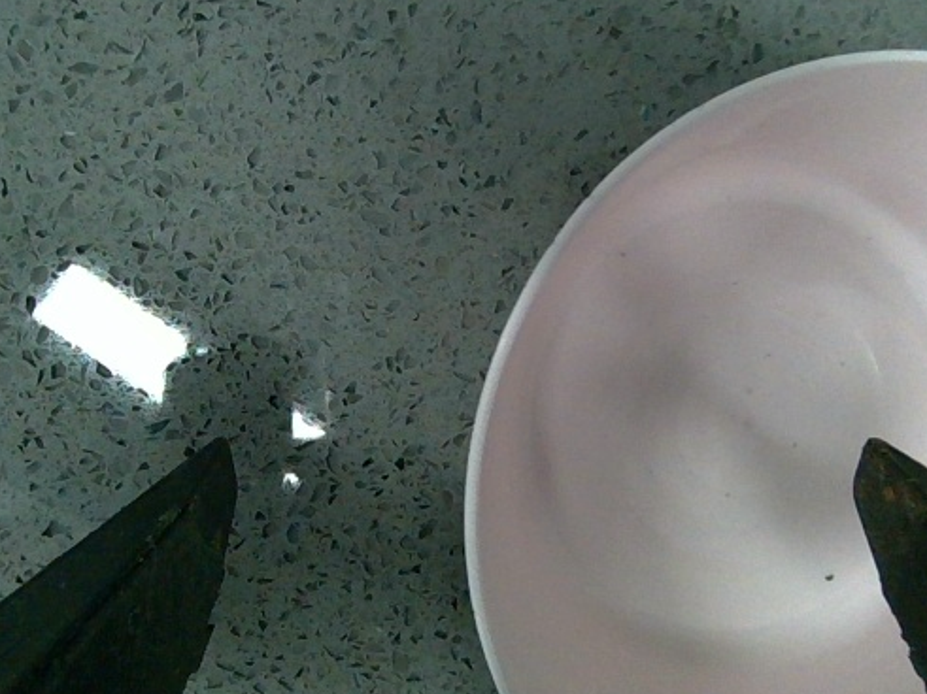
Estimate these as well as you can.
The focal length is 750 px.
Operator: is the plate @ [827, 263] left of the jaws
Robot: No.
Operator: How much should the hand move up or down, in its own frame, to line up with the plate, in cm? Answer in a sentence.
Robot: Measured in the wrist cam image, the plate's vertical distance from the end effector's aim line is 0.4 cm up.
Operator: The plate: still ahead of the fingertips after they advance 10 cm in the direction they face?
Robot: No.
